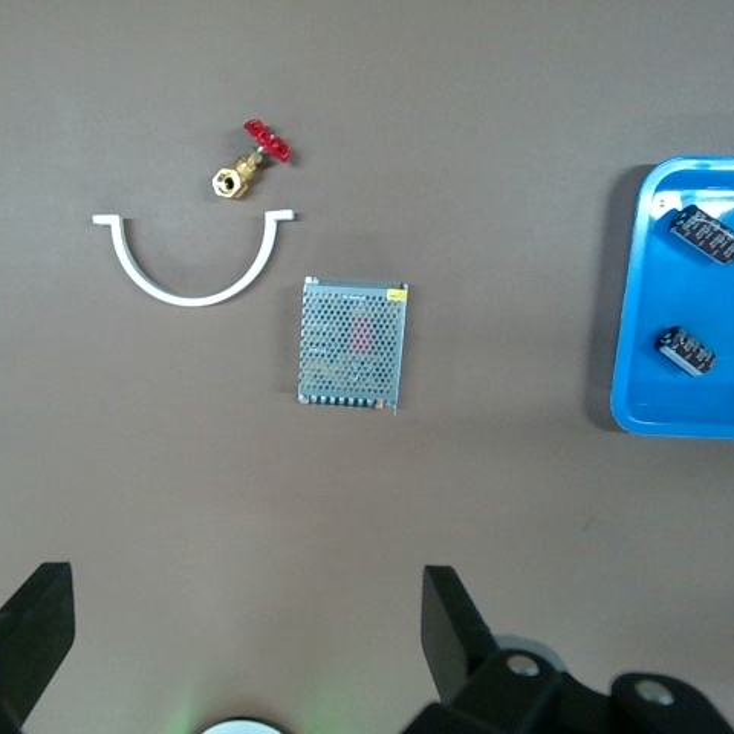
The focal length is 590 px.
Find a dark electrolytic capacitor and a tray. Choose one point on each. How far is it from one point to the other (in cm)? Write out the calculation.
Dark electrolytic capacitor: at (675, 343), depth: about 56.9 cm
Tray: at (679, 286), depth: about 57.9 cm
Offset in the image plane: about 5.7 cm
Depth offset = 57.9 - 56.9 = 1.0 cm
Total distance = sqrt(offset in the image plane^2 + depth offset^2) = sqrt(5.7^2 + 1.0^2) = 5.8 cm
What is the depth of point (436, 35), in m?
0.551
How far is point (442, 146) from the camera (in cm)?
57.0
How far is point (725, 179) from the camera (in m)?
0.545
